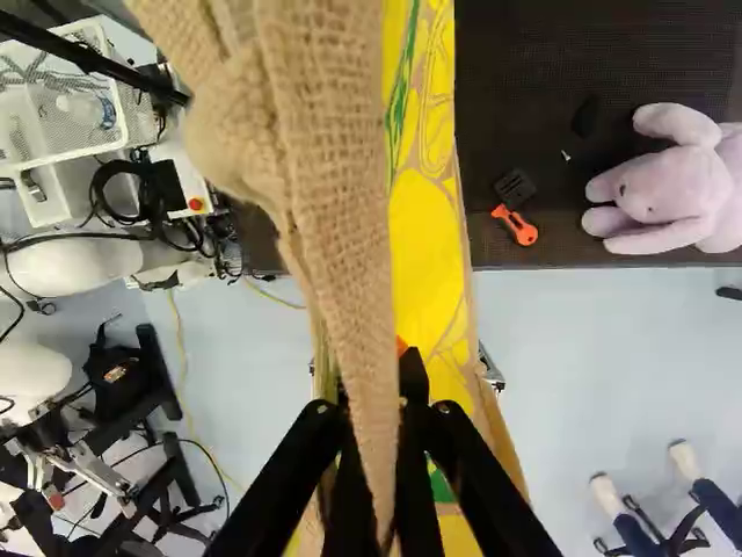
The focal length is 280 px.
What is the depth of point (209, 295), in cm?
132.0
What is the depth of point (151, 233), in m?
0.693
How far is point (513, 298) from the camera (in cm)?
121.0
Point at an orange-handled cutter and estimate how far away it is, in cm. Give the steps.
Pixel: (514, 225)
Edge pixels: (496, 205), (533, 242)
Size in the image = sqrt((533 - 496)^2 + (242 - 205)^2) = 52 px
Actual size: about 10.3 cm
Depth = focal length * actual size / size in the image = 280 * 10.3 / 52 = 55.5 cm
